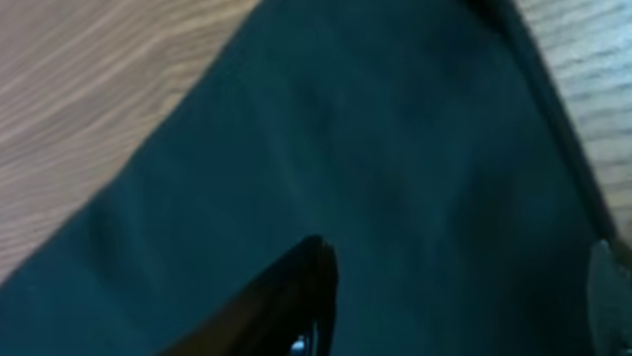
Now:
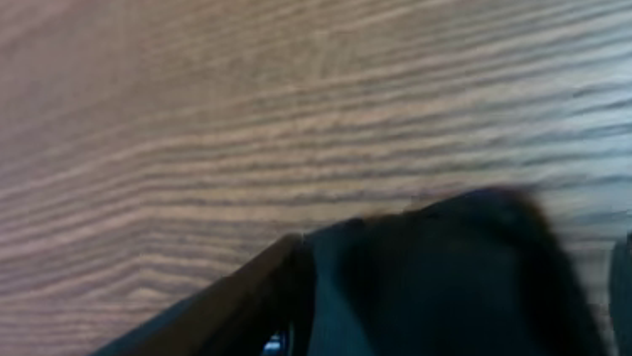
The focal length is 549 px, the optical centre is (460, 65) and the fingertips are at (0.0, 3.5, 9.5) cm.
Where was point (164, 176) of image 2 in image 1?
[172, 0]
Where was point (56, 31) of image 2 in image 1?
out of view
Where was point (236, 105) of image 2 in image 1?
out of view
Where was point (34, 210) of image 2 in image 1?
[75, 63]
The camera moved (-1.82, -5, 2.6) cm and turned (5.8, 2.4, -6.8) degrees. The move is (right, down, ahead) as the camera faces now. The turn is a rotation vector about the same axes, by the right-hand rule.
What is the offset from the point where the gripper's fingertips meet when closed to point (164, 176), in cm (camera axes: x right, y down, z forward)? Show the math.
In image 1: (172, 0)
Lens distortion: small
Corrected for the turn = (172, 0) rotated by (-5.8, -2.4, 6.8) degrees = (152, 20)
Disparity in y = 20 − 176 = -156 px
Pixels from centre = 20 − 65 = -45 px
Depth = (focal length × move down − pixels from centre × move ahead) ÷ disparity = (549 × (-5) − (-45) × 2.6) ÷ (-156) = (-2745 − (-117)) ÷ (-156) = -2628 ÷ (-156) = 16.8 cm
Right of the camera = (x − centre x) × depth ÷ focal length = (164 − 460) × 16.8 ÷ 549 = -9.1 cm
Down from the camera = (y − centre y) × depth ÷ focal length = (176 − 65) × 16.8 ÷ 549 = 3.4 cm
Offset = (right, down, depth) − fingertips = (-9.1, 3.4, 16.8) − (0.0, 3.5, 9.5) = (-9.1, -0.1, 7.3) cm
Between the fingers? no
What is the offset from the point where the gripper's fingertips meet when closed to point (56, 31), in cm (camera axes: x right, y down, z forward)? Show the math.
In image 1: out of view, so can't triangulate
Depth by eye ≈ 20.2 cm
Right of the camera ≈ -15.1 cm
Down from the camera ≈ -1.3 cm
Offset = (right, down, depth) − fingertips = (-15.1, -1.3, 20.2) − (0.0, 3.5, 9.5) = (-15.1, -4.8, 10.7) cm
Between the fingers? no
